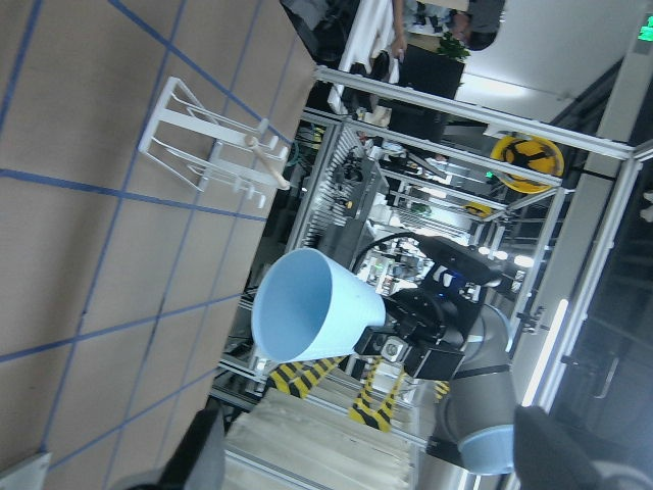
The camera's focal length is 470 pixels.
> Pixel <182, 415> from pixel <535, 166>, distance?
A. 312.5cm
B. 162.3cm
B
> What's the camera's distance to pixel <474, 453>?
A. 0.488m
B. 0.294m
A
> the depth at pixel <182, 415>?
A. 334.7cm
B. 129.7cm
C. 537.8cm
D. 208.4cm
B
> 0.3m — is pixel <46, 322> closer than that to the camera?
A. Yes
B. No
B
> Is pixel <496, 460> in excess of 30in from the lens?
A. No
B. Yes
A
